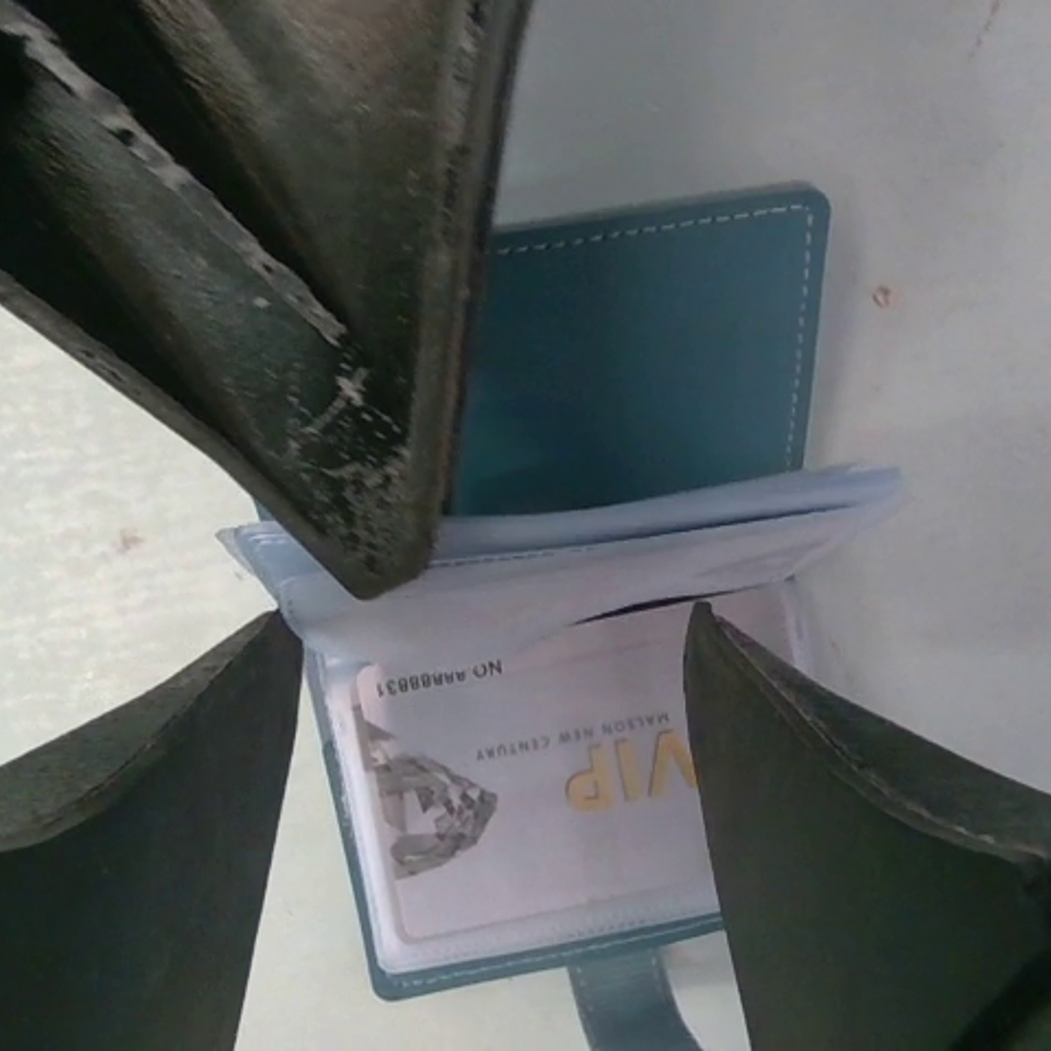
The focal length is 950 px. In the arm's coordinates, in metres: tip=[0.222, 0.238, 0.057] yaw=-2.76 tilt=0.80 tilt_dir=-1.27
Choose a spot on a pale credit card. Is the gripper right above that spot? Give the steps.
Pale credit card: at (548, 822)
Where the gripper would land: (488, 625)
Offset right in the picture ≈ 0.015 m
Offset up in the picture ≈ -0.046 m
Picture right, in the arm's axes = (cos(yaw), sin(yaw)) = (cos(-2.76), sin(-2.76)) = (-0.928, -0.372)
Picture up, in the arm's axes = (-sin(yaw), cos(yaw)) = (0.372, -0.928)
Move = offset right × picture right + offset up × picture up = 0.015 × (-0.928, -0.372) + (-0.046) × (0.372, -0.928) = (-0.031, 0.037) m
New position = tip + move = (0.222, 0.238) + (-0.031, 0.037) = (0.191, 0.275) m
Distance to move = √((-0.031)² + 0.037²) = 0.048 m
Lined up (within 0.02 m)? 0.048 ≥ 0.02, so no
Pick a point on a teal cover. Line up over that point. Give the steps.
Teal cover: at (640, 349)
Where the gripper would land: (488, 625)
Offset right in the picture ≈ 0.028 m
Offset up in the picture ≈ 0.046 m
Picture right, in the arm's axes = (cos(yaw), sin(yaw)) = (cos(-2.76), sin(-2.76)) = (-0.928, -0.372)
Picture up, in the arm's axes = (-sin(yaw), cos(yaw)) = (0.372, -0.928)
Move = offset right × picture right + offset up × picture up = 0.028 × (-0.928, -0.372) + 0.046 × (0.372, -0.928) = (-0.009, -0.053) m
New position = tip + move = (0.222, 0.238) + (-0.009, -0.053) = (0.213, 0.185) m
Distance to move = √((-0.009)² + (-0.053)²) = 0.054 m
Already lined up (within 0.02 m)? 0.054 ≥ 0.02, so no
